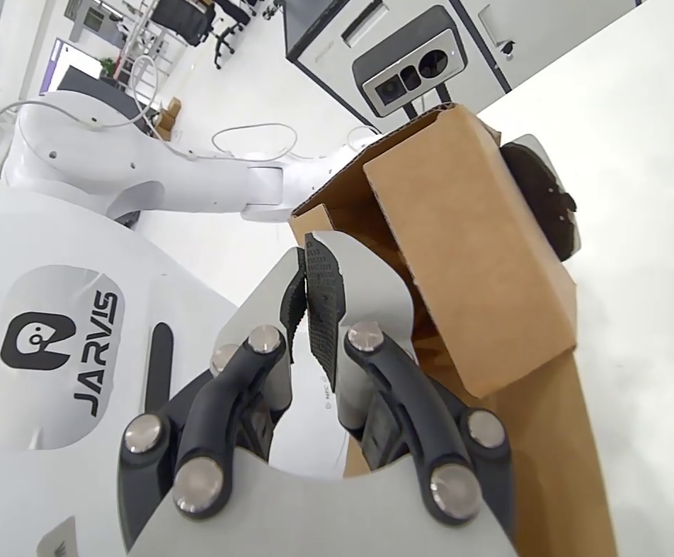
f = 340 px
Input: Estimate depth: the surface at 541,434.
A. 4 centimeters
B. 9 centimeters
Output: B
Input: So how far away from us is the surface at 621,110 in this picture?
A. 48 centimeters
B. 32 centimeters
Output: A
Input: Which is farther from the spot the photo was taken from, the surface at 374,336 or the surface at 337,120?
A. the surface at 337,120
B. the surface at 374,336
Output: A
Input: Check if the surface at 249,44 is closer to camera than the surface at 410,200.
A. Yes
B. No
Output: B
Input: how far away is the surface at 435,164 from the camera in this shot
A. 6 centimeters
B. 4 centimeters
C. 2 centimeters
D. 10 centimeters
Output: D
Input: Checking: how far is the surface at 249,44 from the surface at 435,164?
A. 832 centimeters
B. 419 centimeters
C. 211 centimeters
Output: B
